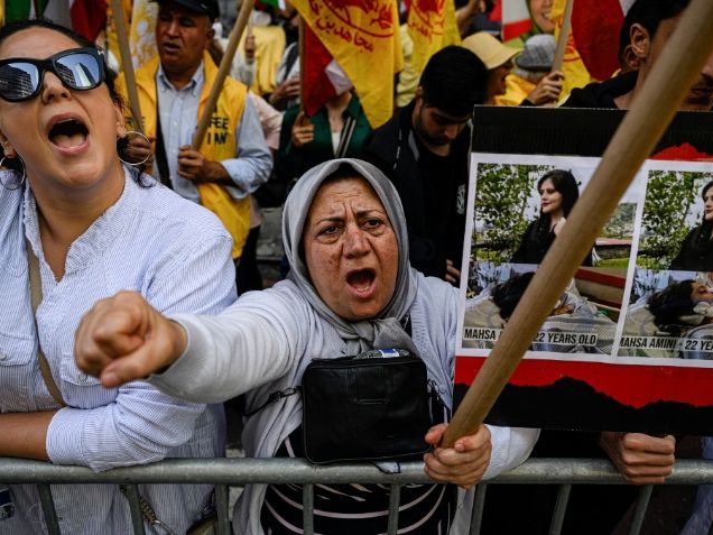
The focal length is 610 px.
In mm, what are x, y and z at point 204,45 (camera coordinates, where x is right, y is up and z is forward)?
(-827, 1209, 3339)

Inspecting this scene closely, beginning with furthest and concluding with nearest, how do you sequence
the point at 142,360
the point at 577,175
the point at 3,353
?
the point at 3,353, the point at 577,175, the point at 142,360

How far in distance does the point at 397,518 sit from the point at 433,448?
23cm

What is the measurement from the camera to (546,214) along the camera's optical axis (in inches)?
45.9

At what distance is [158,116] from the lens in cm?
322

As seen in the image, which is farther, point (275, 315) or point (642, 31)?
point (642, 31)

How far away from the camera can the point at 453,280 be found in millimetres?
3176

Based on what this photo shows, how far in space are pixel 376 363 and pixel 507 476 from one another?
16.2 inches

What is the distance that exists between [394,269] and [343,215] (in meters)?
0.21

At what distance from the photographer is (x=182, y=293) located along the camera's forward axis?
137cm

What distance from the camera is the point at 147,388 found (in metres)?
1.34

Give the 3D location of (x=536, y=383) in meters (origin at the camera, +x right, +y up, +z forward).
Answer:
(0.38, -0.24, 1.27)

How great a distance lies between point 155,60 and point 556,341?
2.88 metres

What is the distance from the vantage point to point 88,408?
4.64ft

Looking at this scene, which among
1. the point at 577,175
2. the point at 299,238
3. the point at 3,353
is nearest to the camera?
the point at 577,175

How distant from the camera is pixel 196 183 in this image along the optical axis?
3.27 meters

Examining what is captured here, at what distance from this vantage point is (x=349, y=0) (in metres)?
3.13

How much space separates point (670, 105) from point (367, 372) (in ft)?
2.94

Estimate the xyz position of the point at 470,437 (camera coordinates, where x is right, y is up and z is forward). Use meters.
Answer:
(0.24, -0.35, 1.26)

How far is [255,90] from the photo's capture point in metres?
6.40

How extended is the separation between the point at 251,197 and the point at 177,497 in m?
2.39

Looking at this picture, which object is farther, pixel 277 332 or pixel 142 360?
pixel 277 332

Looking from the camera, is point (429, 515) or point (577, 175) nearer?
point (577, 175)
